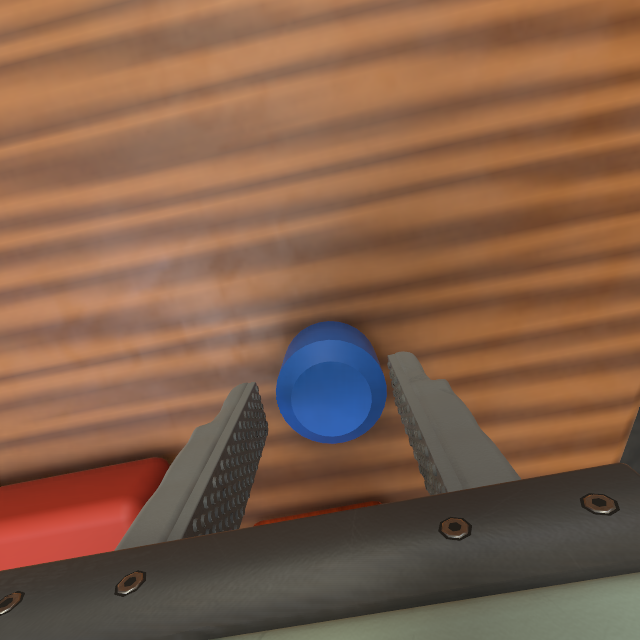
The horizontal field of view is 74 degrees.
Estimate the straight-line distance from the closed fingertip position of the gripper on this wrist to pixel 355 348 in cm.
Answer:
3.2

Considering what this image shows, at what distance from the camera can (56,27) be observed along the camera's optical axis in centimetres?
21.4

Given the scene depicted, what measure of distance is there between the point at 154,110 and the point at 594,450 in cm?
32.3

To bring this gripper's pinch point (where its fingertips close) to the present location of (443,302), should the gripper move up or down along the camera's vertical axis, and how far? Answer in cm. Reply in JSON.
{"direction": "up", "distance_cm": 4.2}

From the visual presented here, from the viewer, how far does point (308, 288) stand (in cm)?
24.1

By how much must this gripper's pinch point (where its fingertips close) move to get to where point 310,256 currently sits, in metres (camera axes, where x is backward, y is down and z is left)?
(-0.054, -0.068, 0.008)

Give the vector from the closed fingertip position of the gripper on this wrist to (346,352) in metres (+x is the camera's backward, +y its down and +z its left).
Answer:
(-0.020, -0.016, -0.010)

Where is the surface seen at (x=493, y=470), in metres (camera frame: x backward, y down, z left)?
(-0.089, 0.032, -0.037)

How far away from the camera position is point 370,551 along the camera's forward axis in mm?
61

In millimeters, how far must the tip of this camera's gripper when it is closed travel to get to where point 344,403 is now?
25

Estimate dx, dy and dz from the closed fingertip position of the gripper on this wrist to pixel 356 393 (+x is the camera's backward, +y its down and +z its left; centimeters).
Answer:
(-2.0, 0.4, -1.5)

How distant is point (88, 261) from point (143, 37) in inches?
4.77

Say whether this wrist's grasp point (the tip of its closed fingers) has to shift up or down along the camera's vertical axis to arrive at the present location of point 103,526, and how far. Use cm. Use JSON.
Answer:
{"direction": "down", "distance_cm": 7.4}

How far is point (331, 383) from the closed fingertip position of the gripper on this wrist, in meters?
0.019

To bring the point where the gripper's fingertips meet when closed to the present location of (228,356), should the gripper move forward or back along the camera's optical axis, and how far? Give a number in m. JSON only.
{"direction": "forward", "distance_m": 0.068}

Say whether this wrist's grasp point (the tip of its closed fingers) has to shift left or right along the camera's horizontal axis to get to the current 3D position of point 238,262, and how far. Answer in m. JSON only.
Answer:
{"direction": "left", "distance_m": 0.049}

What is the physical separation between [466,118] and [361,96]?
0.184 ft

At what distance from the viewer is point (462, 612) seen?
4.8 cm

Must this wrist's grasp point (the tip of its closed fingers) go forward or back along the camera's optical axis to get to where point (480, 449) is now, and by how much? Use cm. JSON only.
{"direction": "back", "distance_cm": 8.6}

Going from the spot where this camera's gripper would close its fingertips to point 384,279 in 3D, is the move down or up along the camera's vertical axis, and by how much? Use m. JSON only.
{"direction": "up", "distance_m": 0.055}
